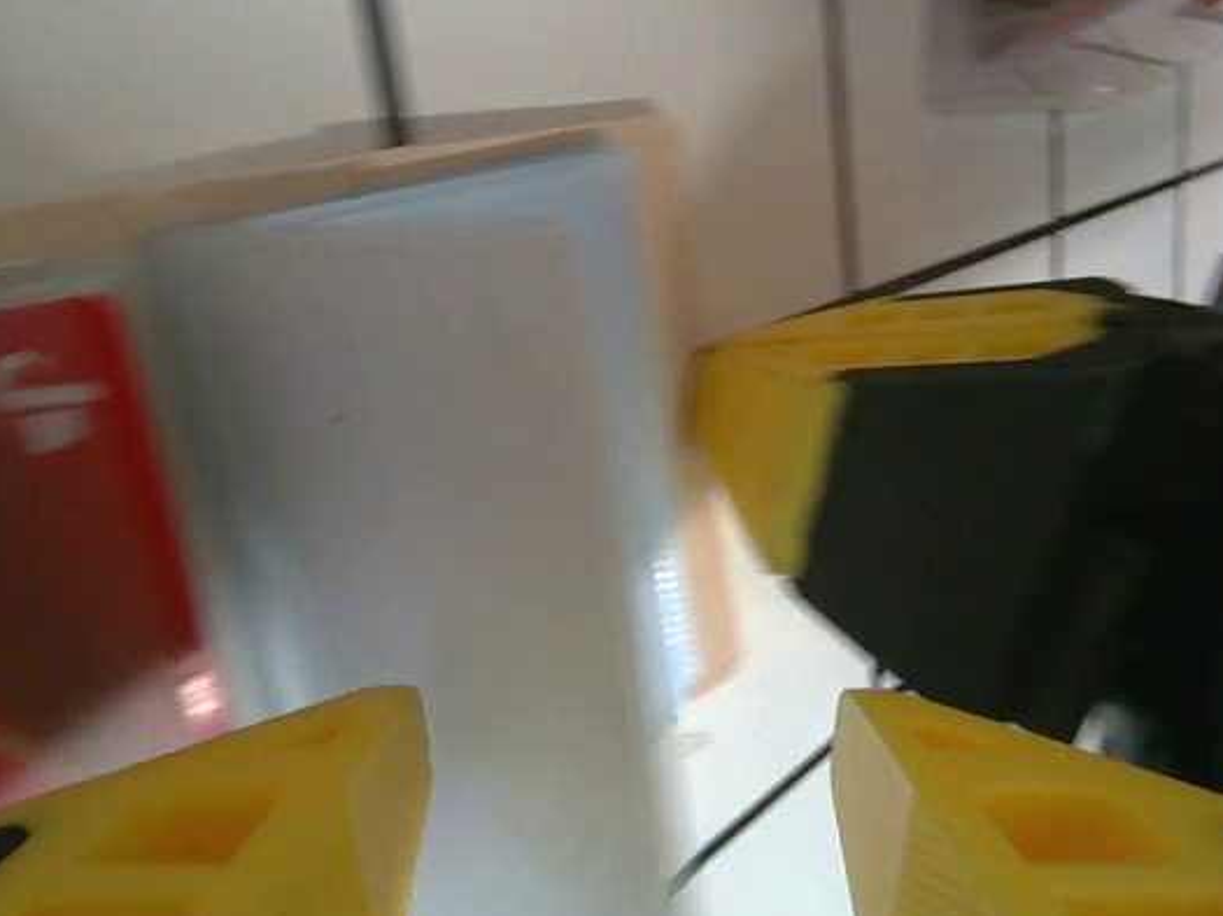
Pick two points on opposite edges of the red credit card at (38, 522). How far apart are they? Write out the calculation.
True span ≈ 4.7 cm
Opposite edges: (38, 304), (38, 749)
Apparent span = 749 − 304 = 445 px
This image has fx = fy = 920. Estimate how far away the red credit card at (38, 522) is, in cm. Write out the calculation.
Distance from the camera = focal length × true span ÷ apparent span = 920 × 4.7 ÷ 445 = 9.7 cm
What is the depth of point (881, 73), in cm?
19.3
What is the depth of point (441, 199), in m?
0.120
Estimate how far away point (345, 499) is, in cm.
11.6
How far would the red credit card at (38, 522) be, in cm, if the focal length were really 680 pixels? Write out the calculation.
Distance from the camera = focal length × true span ÷ apparent span = 680 × 4.7 ÷ 445 = 7.2 cm
